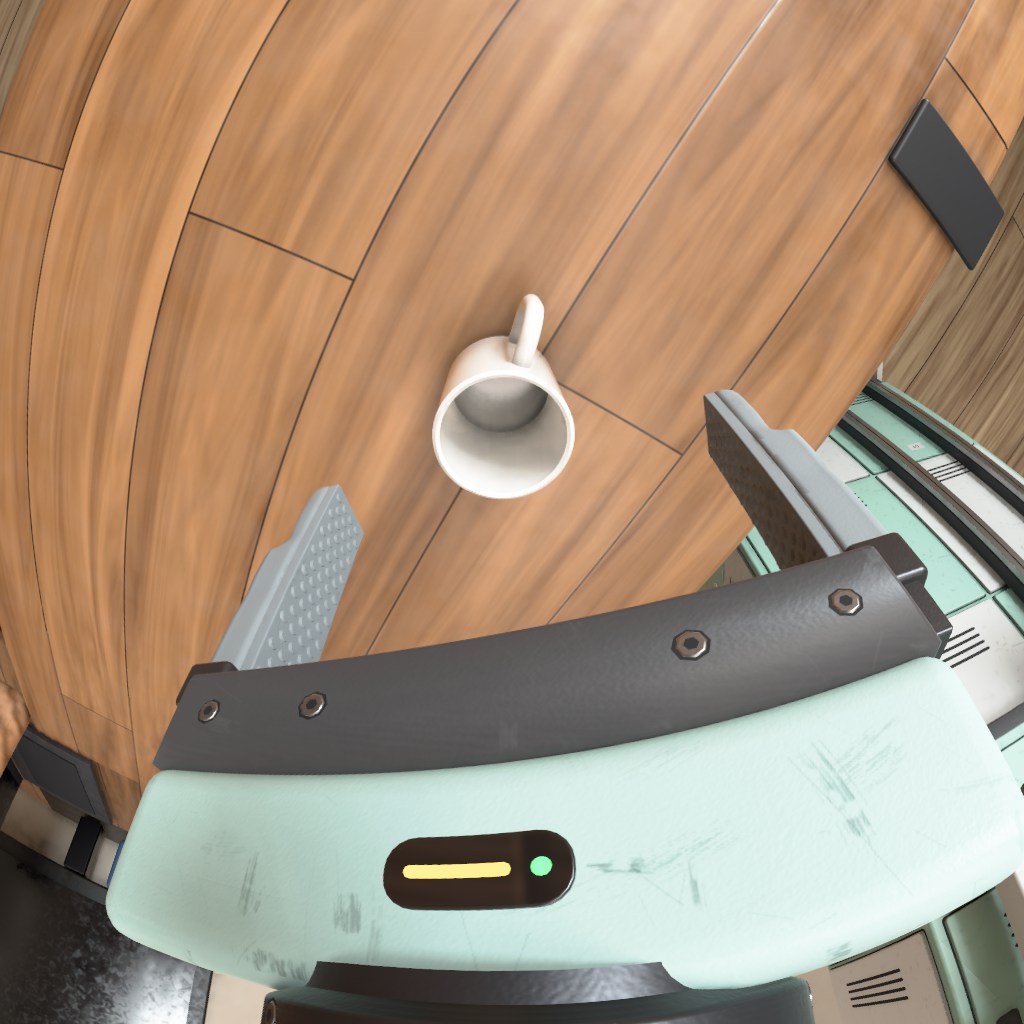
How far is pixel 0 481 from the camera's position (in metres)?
0.376

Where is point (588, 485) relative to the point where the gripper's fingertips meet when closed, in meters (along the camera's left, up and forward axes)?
(-0.058, 0.008, 0.262)

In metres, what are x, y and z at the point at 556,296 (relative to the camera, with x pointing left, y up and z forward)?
(-0.030, 0.146, 0.332)

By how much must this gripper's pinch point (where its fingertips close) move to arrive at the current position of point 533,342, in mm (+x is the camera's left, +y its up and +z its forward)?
(-9, 78, 119)

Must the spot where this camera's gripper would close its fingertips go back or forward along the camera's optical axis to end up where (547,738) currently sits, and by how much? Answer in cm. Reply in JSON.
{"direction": "back", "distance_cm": 9.9}

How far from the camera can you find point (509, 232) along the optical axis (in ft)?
1.006

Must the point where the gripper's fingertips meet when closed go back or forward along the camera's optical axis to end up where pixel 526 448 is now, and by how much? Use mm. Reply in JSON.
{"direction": "forward", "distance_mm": 197}

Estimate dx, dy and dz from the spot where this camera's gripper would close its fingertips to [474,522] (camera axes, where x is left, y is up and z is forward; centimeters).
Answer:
(3.4, -2.2, 27.7)

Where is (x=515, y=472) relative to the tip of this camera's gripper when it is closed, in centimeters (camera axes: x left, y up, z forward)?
(0.1, 1.2, 17.6)

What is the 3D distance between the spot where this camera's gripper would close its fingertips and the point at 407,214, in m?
0.241

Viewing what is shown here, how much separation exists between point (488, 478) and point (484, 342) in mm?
91

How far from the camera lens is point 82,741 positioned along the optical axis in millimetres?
660

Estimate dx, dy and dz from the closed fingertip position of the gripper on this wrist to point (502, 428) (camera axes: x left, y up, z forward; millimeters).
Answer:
(10, 48, 226)

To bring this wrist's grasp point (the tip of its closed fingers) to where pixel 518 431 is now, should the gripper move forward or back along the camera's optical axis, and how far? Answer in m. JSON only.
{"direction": "forward", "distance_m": 0.223}

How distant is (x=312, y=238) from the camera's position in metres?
0.300

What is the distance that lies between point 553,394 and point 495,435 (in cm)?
10.4

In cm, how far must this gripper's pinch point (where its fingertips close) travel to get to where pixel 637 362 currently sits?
24.4

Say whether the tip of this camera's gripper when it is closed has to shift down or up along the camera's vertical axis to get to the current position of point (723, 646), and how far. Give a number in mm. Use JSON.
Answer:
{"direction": "down", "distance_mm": 29}

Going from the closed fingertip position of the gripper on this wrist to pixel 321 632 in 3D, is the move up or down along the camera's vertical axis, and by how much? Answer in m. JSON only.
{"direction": "down", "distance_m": 0.044}
